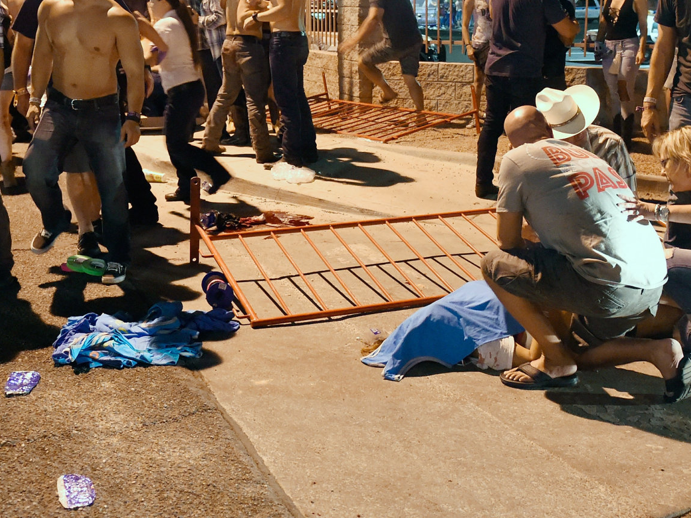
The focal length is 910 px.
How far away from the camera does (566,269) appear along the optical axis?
13.3ft

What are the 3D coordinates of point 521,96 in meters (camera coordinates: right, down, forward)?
(1.50, -1.38, 7.54)

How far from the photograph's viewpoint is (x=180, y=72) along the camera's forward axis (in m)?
7.64

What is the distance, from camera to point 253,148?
10222 mm

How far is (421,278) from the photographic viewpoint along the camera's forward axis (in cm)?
611

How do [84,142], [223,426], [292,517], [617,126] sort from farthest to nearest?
[617,126]
[84,142]
[223,426]
[292,517]

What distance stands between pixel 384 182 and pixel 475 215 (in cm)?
153

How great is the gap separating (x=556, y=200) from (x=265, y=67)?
549 centimetres

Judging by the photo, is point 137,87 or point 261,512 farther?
point 137,87

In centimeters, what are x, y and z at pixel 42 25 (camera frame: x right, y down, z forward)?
(-193, -150, 585)

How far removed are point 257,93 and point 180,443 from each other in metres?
5.68

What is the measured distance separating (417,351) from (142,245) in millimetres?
3140

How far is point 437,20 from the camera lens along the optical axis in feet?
44.0

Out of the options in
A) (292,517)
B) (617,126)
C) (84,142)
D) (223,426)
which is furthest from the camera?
(617,126)

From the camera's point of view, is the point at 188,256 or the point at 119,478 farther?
the point at 188,256

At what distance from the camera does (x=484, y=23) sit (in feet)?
36.0

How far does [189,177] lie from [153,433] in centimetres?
453

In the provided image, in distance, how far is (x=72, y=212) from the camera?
7.32 m

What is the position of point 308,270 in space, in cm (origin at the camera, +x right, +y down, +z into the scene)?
(-25, 7, 632)

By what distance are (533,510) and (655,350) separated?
127 cm

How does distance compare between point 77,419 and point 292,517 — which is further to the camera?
point 77,419

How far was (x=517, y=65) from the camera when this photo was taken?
7418mm

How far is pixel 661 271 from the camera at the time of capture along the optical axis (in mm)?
4100
